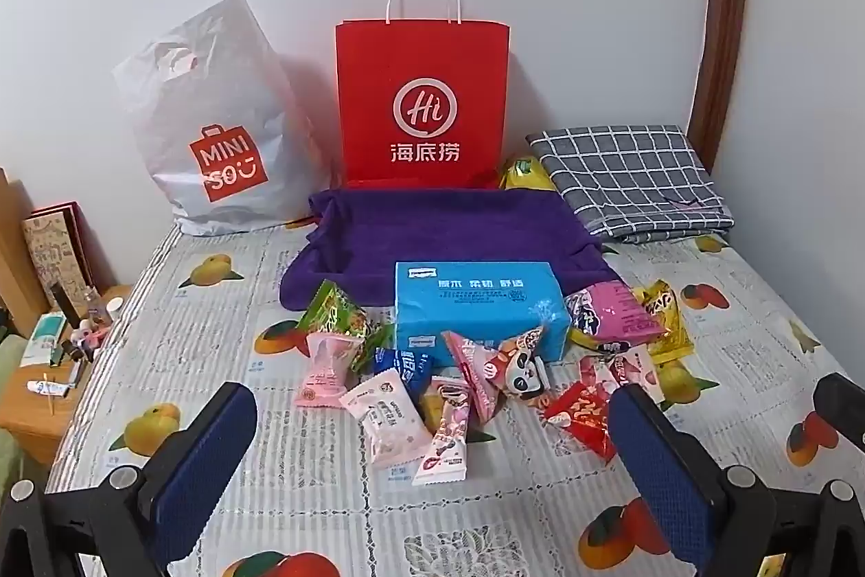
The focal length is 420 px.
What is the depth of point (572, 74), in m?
0.642
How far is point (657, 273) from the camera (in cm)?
50.5
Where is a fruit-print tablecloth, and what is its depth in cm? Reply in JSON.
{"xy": [475, 566], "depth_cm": 22.7}
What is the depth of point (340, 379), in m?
0.338
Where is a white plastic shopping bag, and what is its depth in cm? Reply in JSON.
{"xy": [214, 126], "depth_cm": 45.6}
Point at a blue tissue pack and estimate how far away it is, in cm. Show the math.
Pixel: (478, 308)
Opposite edges: (395, 312), (568, 312)
Size in pixels = 568 - 395 = 173 px
Actual size: about 15.1 cm
Depth = focal length * actual size / size in pixels = 420 * 15.1 / 173 = 36.7 cm
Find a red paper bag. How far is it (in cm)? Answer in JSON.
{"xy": [423, 99], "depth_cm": 52.2}
